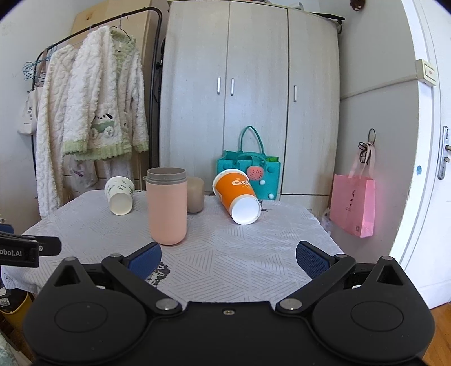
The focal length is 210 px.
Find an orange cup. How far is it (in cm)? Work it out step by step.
Pixel: (232, 187)
Opposite edges: (224, 206), (251, 187)
Apparent size = √((251 − 224)² + (206 − 187)²) = 33 px
Physical size ≈ 6.8 cm
Depth = focal length × physical size / apparent size = 210 × 6.8 / 33 = 43.3 cm
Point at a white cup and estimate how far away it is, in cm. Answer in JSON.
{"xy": [119, 188], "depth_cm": 39.6}
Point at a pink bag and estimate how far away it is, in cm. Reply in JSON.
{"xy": [353, 202], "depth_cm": 86.7}
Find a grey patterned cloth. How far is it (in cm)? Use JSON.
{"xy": [224, 261], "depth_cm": 28.7}
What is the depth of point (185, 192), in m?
0.301
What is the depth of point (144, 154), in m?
1.276
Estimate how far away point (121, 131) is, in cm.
80.7
